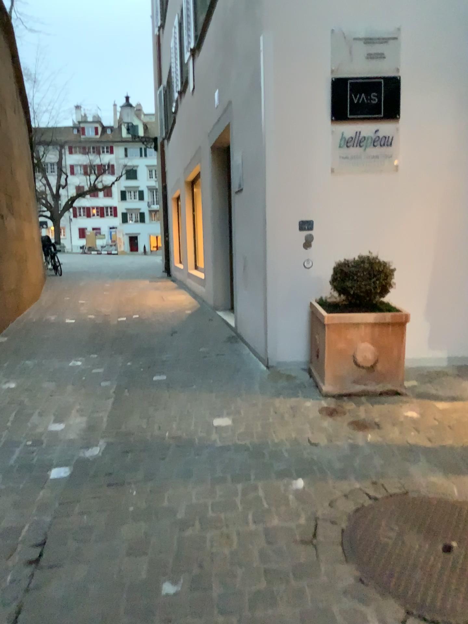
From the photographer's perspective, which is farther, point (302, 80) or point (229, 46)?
point (229, 46)

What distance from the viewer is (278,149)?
3.79 meters

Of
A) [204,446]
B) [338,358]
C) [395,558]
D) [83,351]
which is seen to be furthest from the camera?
[83,351]

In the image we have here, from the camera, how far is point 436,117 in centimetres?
381

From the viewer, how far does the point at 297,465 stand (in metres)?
2.49

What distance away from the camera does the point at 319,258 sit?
12.9ft

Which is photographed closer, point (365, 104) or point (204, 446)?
point (204, 446)

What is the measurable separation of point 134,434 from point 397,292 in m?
2.26

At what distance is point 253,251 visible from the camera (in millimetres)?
4160

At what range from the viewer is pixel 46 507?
2229 millimetres

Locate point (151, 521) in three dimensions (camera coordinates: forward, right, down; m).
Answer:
(2.07, -0.33, 0.87)

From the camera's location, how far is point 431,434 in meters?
2.79

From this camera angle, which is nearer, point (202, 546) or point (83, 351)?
point (202, 546)

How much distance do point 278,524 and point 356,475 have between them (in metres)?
0.54

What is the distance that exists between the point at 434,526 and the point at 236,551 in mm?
772

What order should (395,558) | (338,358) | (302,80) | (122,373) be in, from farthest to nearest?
1. (122,373)
2. (302,80)
3. (338,358)
4. (395,558)

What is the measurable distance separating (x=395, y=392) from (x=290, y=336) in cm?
90

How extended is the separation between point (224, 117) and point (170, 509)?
386cm

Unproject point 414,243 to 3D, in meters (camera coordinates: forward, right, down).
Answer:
(3.92, 1.38, -0.47)

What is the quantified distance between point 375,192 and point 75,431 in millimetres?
2684

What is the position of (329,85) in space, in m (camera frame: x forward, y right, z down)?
(3.78, 0.70, -1.61)

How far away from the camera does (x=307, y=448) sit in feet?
8.74

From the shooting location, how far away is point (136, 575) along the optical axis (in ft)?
5.78
